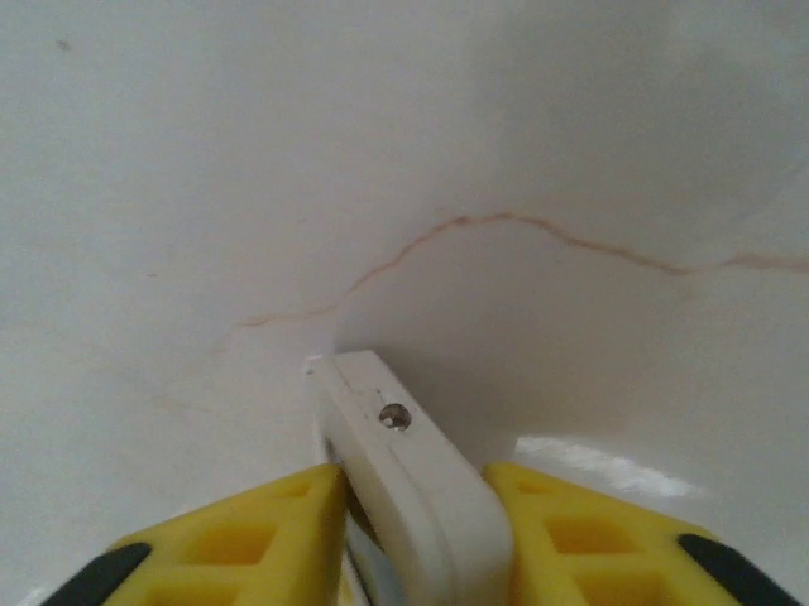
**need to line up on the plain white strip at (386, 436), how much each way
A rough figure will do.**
Left: 5 millimetres / up: 18 millimetres.

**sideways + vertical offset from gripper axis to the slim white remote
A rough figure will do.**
Right: 0 millimetres / up: 18 millimetres.

